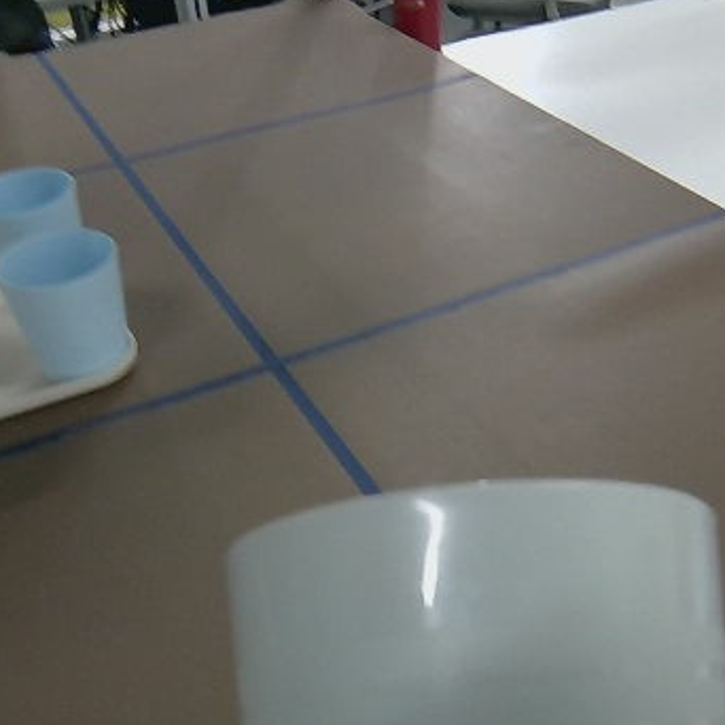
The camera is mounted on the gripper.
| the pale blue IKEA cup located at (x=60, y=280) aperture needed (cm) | 7 |
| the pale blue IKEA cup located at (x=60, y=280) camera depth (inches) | 26 |
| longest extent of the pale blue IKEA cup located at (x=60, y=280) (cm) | 10 |
